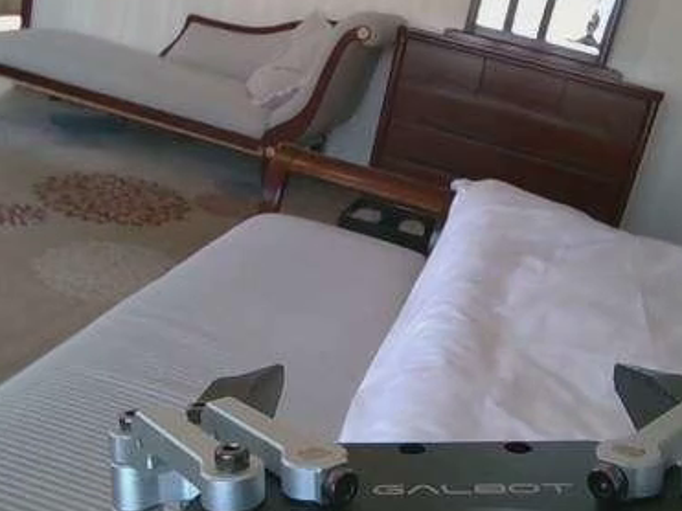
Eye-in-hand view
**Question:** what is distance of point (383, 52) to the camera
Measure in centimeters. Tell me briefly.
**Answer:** In this image, the depth of point (383, 52) is roughly 348cm.

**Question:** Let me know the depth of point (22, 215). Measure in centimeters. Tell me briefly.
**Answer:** The camera is separated from point (22, 215) by 255cm.

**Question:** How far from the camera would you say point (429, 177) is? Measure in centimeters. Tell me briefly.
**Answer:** The depth of point (429, 177) is 325cm.

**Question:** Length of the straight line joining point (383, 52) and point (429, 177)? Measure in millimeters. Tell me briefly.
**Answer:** The actual distance between point (383, 52) and point (429, 177) is close to 702mm.

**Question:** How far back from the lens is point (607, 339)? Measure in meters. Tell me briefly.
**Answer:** In camera coordinates, point (607, 339) has a depth of 1.00m.

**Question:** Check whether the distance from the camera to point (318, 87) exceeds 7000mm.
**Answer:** nope

